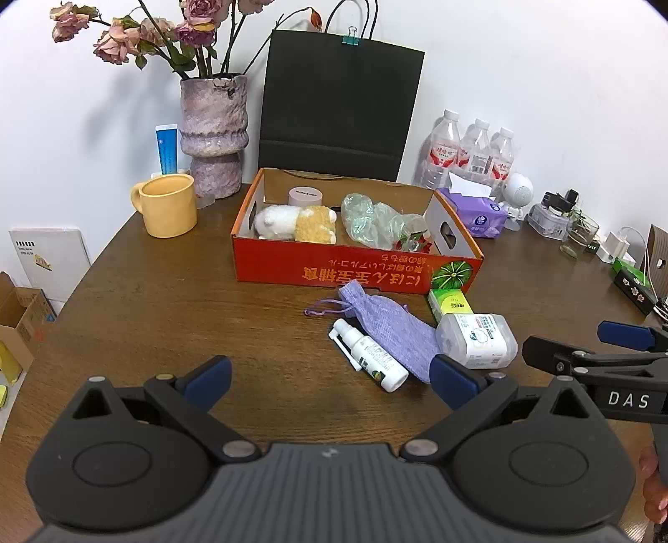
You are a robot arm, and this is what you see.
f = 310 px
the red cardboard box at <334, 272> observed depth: 38.5 centimeters
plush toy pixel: <297, 224>
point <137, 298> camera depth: 34.1 centimeters
